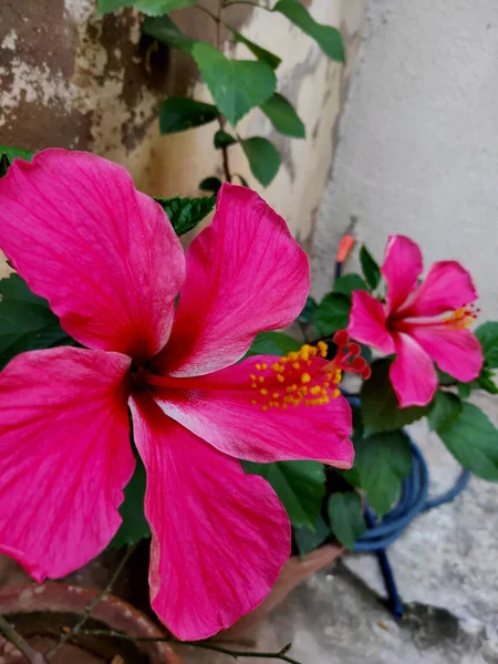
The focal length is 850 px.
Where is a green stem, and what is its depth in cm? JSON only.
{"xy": [91, 605], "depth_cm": 32.2}
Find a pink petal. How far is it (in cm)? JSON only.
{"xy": [204, 529], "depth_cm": 24.0}
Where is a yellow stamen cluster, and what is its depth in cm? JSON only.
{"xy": [297, 380], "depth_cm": 25.9}
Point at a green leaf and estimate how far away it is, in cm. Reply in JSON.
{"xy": [133, 510], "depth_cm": 30.9}
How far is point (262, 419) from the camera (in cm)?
25.8
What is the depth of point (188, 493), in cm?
24.3
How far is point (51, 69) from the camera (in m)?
0.302
